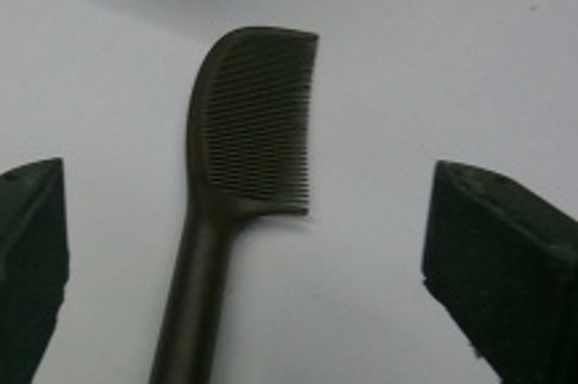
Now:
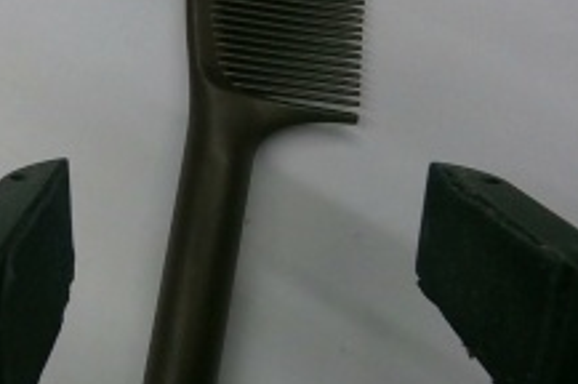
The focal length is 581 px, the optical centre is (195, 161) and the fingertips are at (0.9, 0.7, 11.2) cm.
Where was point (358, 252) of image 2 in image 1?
[318, 312]
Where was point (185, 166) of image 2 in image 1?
[182, 244]
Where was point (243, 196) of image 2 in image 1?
[225, 267]
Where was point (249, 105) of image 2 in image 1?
[231, 200]
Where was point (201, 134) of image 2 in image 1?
[195, 220]
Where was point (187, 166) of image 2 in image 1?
[184, 243]
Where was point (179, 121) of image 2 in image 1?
[178, 216]
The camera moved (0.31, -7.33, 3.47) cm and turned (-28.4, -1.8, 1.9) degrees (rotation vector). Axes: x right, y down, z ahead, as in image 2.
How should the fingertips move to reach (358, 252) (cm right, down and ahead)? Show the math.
Same point in image 1: (318, 312)
Lens distortion: small
Corrected for the turn = (318, 312) rotated by (28.4, 1.8, -1.9) degrees = (337, 13)
Disparity in y = 13 - 252 = -239 px
Pixels from centre = 13 - 161 = -148 px
Depth = (focal length * move down - pixels from centre * move ahead) / disparity = (581 * (-7.33) - (-148) * 3.47) / (-239) = (-4258.73 - (-513.56)) / (-239) = -3745.17 / (-239) = 15.7 cm
Right of the camera = (x - centre x) * depth / focal length = (358 - 195) * 15.7 / 581 = 4.4 cm
Down from the camera = (y - centre y) * depth / focal length = (252 - 161) * 15.7 / 581 = 2.5 cm
From the fingertips = (right, down, depth) - fingertips = (4.4, 2.5, 15.7) - (0.9, 0.7, 11.2) = (3.5, 1.8, 4.5) cm
Between the fingers? no
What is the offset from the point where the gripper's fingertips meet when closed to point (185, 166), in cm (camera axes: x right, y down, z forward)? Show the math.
Same point in image 1: (182, 244)
Lens distortion: small
Corrected for the turn = (182, 244) rotated by (28.4, 1.8, -1.9) degrees = (198, -53)
Disparity in y = -53 - 166 = -219 px
Pixels from centre = -53 - 161 = -214 px
Depth = (focal length * move down - pixels from centre * move ahead) / disparity = (581 * (-7.33) - (-214) * 3.47) / (-219) = (-4258.73 - (-742.58)) / (-219) = -3516.15 / (-219) = 16.1 cm
Right of the camera = (x - centre x) * depth / focal length = (185 - 195) * 16.1 / 581 = -0.3 cm
Down from the camera = (y - centre y) * depth / focal length = (166 - 161) * 16.1 / 581 = 0.1 cm
From the fingertips = (right, down, depth) - fingertips = (-0.3, 0.1, 16.1) - (0.9, 0.7, 11.2) = (-1.2, -0.6, 4.9) cm
Between the fingers? no
